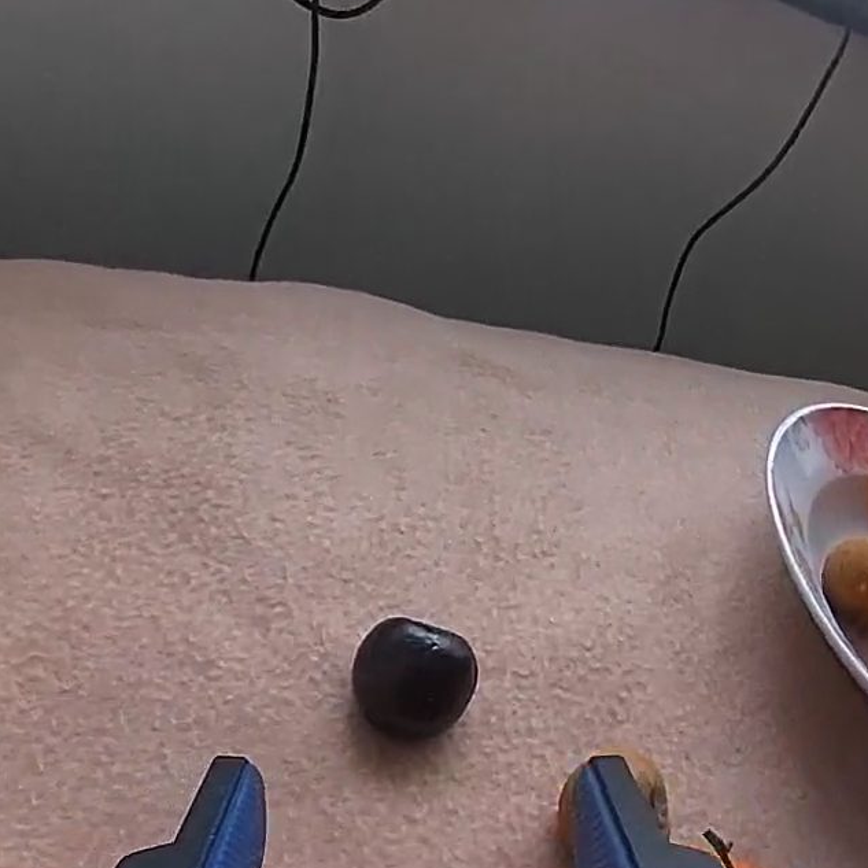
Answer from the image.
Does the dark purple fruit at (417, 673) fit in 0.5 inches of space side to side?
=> Nope
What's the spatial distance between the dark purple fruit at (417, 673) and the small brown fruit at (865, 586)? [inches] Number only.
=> 5.9
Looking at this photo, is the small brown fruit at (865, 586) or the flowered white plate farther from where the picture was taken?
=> flowered white plate
